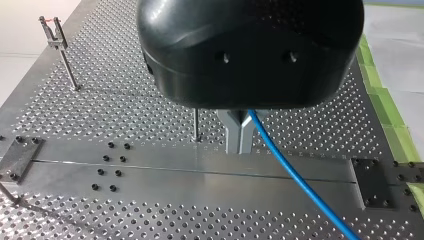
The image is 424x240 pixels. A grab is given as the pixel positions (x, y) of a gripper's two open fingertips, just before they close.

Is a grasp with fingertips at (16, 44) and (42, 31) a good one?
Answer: No

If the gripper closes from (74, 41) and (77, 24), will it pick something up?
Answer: No

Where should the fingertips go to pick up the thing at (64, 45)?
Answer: [[41, 40], [62, 25]]

